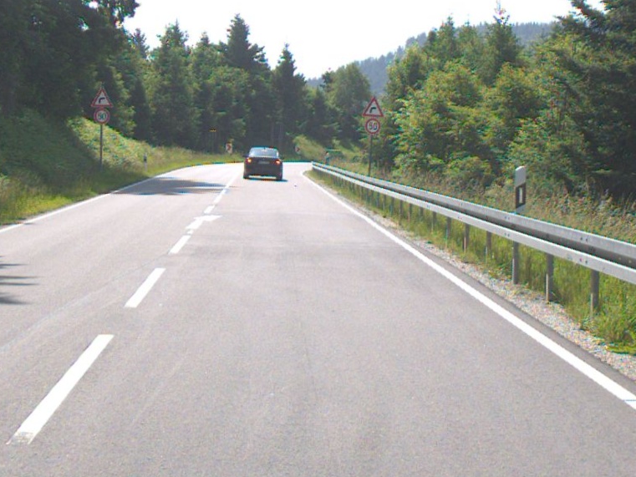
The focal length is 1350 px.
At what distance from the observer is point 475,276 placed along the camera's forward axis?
653 inches

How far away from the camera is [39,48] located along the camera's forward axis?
53385 millimetres

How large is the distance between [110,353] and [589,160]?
26.4 meters

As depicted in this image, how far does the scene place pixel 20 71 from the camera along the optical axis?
201 feet

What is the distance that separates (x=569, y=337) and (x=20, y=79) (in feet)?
143

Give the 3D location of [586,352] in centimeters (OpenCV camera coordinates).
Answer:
(204, 82, 1038)

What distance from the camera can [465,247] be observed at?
19.6m

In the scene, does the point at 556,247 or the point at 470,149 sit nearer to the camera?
the point at 556,247

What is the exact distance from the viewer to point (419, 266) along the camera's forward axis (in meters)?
17.8

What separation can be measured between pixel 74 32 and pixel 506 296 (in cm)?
5146

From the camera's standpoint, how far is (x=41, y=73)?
2435 inches

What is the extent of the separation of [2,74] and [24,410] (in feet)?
149

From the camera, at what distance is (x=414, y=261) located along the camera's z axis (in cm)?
1833

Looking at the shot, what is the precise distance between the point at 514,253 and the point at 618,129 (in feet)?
63.2

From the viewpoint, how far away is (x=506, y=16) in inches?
2639

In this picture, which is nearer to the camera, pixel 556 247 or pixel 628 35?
pixel 556 247

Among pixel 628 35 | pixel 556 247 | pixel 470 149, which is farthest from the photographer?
pixel 470 149

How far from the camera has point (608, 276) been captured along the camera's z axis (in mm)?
13345

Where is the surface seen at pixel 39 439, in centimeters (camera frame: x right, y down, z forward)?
(-144, 99, 702)

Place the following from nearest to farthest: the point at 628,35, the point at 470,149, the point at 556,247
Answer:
the point at 556,247
the point at 628,35
the point at 470,149

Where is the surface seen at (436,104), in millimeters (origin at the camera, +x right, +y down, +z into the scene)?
(5218, -5612, 59318)

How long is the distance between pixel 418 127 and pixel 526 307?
4626cm
